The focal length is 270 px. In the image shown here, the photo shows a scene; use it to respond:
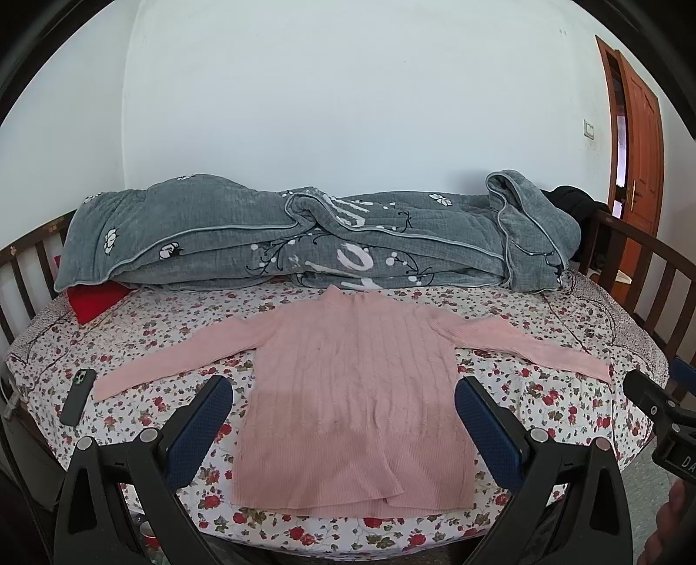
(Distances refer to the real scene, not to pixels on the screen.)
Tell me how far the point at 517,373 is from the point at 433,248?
0.403 m

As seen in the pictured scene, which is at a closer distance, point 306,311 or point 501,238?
point 306,311

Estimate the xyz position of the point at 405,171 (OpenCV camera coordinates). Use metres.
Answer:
(0.229, -0.488, 0.893)

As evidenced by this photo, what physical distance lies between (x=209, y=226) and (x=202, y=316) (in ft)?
0.774

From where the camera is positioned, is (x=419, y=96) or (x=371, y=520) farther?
(x=419, y=96)

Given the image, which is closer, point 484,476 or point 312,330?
point 484,476

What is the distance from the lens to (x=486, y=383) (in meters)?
0.388

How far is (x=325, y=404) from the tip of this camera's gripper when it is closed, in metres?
0.257

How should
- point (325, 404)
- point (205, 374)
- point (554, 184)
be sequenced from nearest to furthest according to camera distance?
point (325, 404) → point (205, 374) → point (554, 184)

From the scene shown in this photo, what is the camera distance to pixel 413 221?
2.382 feet

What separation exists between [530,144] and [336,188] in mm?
887

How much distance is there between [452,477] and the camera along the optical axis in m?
0.268

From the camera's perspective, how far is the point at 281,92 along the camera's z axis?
2.419ft

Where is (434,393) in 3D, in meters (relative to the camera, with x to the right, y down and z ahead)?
(0.139, 0.141, 0.378)

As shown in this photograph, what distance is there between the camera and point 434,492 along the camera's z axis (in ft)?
0.848

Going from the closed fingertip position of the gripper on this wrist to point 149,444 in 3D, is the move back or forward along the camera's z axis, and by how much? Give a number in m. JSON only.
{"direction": "back", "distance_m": 0.071}

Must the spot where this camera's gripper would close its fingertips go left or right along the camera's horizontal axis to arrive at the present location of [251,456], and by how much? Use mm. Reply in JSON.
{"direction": "left", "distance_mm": 120}

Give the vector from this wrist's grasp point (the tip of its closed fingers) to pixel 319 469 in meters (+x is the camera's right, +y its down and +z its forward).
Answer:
(-0.030, 0.173, 0.155)

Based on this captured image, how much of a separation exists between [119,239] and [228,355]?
0.539 m

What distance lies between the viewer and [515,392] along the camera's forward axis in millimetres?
351

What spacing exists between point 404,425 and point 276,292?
0.493m

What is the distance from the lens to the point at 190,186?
0.668m

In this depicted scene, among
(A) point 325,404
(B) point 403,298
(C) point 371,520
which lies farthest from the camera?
(B) point 403,298

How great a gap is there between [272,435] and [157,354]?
32.6 cm

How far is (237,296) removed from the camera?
2.238 ft

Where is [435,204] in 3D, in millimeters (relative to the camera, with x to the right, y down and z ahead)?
(317, -339, 847)

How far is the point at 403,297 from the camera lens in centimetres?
67.0
